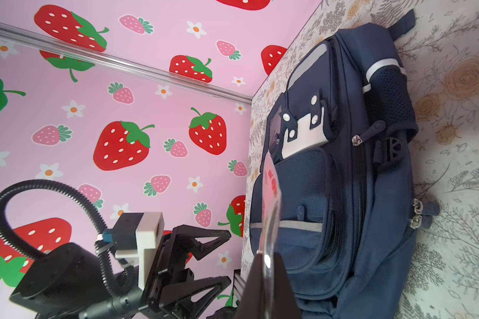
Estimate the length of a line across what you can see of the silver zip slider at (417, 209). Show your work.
Physical size ≈ 2.7 cm
Edges: (414, 228), (419, 200)
Apparent size = sqrt((419 - 414)^2 + (228 - 200)^2) = 28 px
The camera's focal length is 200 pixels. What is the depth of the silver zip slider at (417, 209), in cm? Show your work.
Distance from the camera = focal length * physical size / apparent size = 200 * 2.7 / 28 = 19.3 cm
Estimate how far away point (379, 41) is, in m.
0.25
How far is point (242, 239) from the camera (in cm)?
84.2
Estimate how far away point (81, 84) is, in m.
0.72
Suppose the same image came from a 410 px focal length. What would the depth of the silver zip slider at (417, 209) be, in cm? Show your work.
Distance from the camera = focal length * physical size / apparent size = 410 * 2.7 / 28 = 39.5 cm
